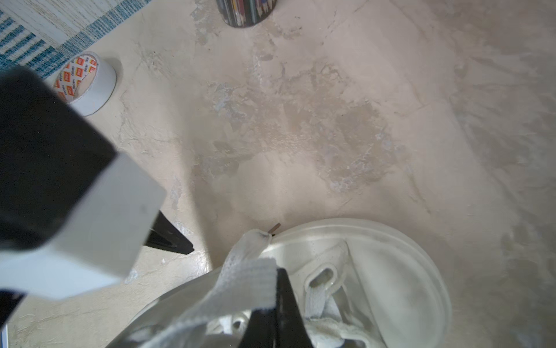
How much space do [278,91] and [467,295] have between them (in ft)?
0.79

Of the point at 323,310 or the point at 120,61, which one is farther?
the point at 120,61

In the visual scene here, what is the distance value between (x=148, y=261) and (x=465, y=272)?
0.961 feet

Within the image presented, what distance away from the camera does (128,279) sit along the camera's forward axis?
213 millimetres

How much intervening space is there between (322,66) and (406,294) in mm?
213

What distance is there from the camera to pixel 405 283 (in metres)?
0.12

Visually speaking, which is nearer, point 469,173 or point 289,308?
point 289,308

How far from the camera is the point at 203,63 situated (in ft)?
0.88

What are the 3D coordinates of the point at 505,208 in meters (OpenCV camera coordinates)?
(0.183, 0.027, 0.155)

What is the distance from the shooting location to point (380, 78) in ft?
0.68

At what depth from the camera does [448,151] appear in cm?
17.5

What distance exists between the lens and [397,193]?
175 mm

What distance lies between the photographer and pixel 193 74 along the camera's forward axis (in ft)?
0.88

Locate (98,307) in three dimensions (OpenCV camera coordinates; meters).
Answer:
(-0.192, 0.139, 0.213)

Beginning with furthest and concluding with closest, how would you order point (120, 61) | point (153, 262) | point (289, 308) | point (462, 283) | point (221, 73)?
point (120, 61) > point (221, 73) > point (153, 262) > point (462, 283) > point (289, 308)

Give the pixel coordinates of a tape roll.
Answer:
(87, 81)

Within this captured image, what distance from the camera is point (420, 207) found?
0.553 ft

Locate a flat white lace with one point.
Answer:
(240, 283)

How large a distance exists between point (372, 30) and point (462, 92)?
4.35 inches
